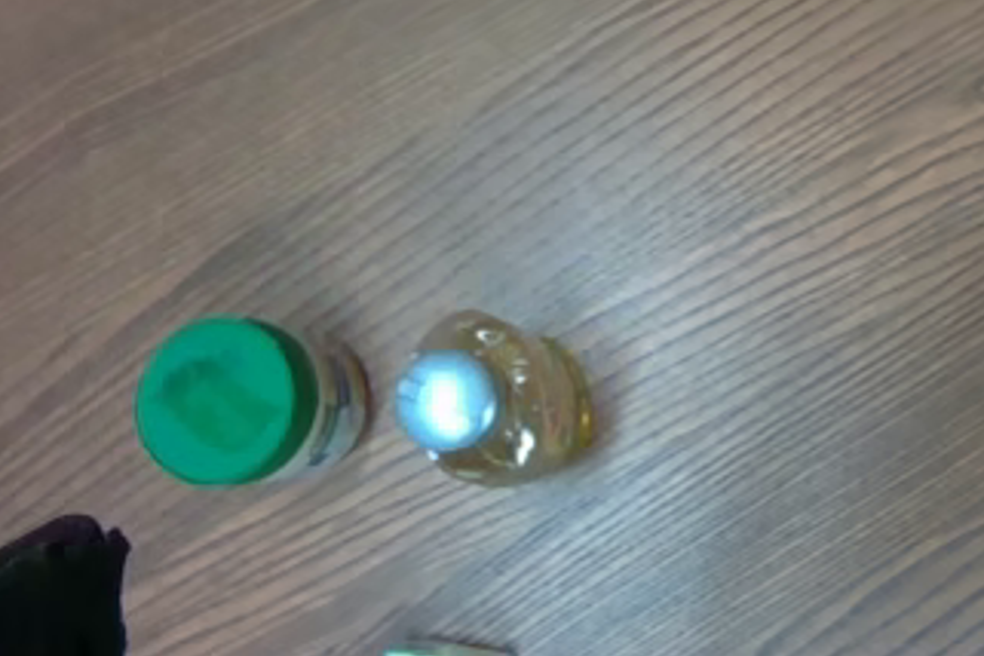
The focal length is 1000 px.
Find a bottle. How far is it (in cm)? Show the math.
Pixel: (246, 393)
Edges: (136, 400), (366, 400)
Apparent span = 366 − 136 = 230 px
True span ≈ 9.6 cm
Distance from the camera = focal length × true span ÷ apparent span = 1000 × 9.6 ÷ 230 = 41.7 cm
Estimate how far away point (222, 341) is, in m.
0.392
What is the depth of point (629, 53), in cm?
49.2
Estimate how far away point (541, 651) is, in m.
0.440
